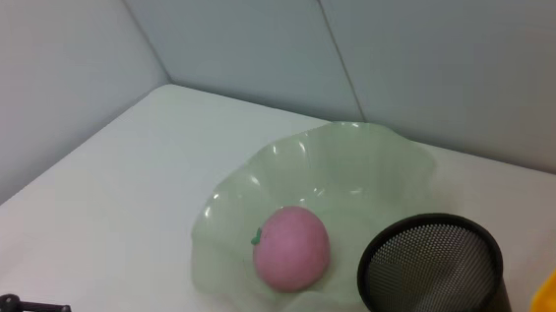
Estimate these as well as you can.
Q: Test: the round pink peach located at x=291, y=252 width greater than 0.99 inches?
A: yes
